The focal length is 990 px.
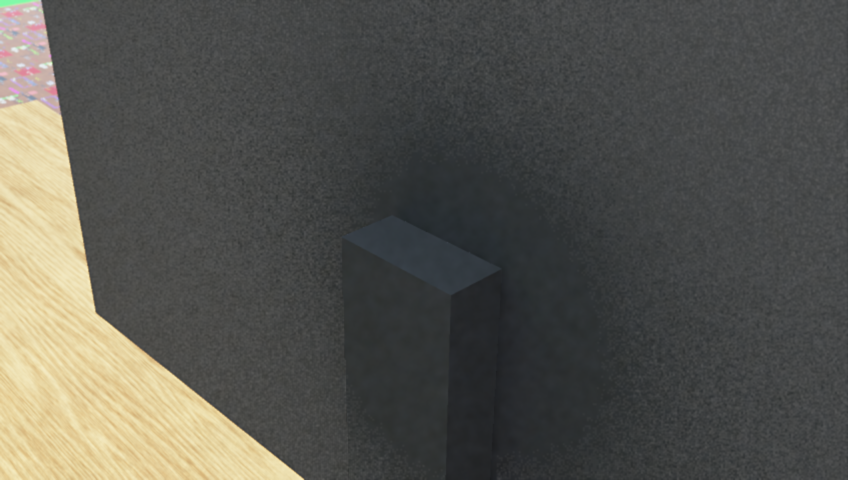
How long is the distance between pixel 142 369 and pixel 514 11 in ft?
1.78

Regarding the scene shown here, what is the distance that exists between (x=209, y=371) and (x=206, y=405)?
0.19 metres

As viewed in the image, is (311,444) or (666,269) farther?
(311,444)

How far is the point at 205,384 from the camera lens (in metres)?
0.55

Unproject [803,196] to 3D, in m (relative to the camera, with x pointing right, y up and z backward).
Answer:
(0.095, 0.011, -0.249)

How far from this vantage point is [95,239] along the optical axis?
0.59m

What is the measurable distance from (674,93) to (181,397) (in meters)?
0.54

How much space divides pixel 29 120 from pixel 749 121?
3.620 ft

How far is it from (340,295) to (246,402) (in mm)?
130

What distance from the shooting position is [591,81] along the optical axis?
11.22 inches

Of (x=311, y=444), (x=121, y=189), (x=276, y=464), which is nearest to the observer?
(x=311, y=444)

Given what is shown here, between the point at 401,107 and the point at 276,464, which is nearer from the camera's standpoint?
the point at 401,107

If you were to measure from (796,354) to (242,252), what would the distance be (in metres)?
0.28

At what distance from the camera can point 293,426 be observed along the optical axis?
1.600 ft

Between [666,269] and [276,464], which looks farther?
[276,464]

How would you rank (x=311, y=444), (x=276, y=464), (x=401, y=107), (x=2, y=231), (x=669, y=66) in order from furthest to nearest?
(x=2, y=231)
(x=276, y=464)
(x=311, y=444)
(x=401, y=107)
(x=669, y=66)

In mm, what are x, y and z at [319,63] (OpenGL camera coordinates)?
(-40, 67, -375)

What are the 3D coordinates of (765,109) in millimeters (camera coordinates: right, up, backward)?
(86, 33, -249)

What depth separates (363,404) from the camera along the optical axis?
38.3 cm

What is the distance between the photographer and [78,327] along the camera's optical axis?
804mm

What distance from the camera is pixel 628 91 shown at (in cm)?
27.7

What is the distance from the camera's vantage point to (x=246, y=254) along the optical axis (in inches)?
18.29

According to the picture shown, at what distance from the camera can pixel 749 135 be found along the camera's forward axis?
0.25m
